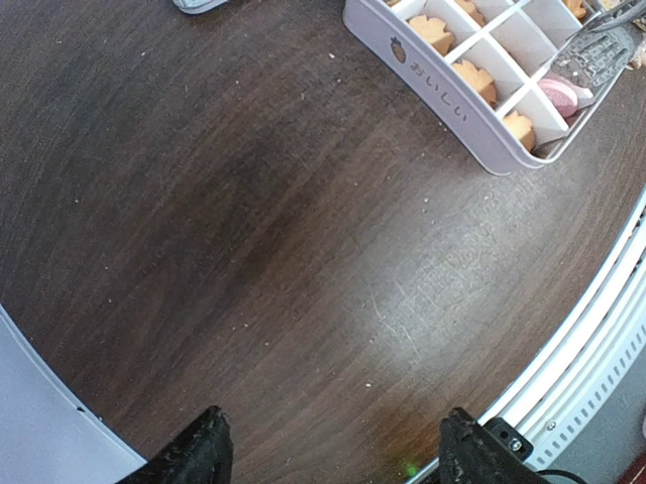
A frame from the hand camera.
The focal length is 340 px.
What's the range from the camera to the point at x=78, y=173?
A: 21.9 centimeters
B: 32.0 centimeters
A
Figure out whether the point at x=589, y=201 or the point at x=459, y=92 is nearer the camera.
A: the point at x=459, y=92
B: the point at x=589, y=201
A
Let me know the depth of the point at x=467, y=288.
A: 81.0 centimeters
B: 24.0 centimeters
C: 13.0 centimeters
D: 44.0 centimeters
B
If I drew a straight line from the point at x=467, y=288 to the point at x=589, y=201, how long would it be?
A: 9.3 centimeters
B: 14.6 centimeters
B
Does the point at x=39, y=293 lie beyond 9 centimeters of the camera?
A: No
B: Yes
B
